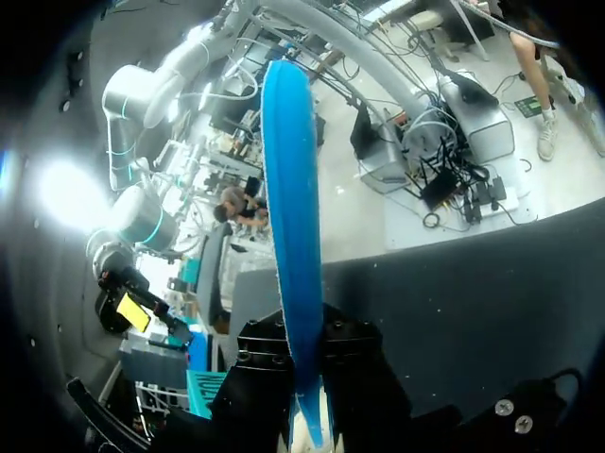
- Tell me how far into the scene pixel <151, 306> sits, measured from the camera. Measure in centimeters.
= 21.5
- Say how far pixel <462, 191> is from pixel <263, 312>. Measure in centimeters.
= 87.5
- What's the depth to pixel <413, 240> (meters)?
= 0.848
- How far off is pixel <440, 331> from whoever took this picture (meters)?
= 0.142
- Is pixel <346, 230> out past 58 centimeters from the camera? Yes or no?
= Yes.
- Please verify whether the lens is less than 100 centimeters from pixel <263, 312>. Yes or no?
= Yes.
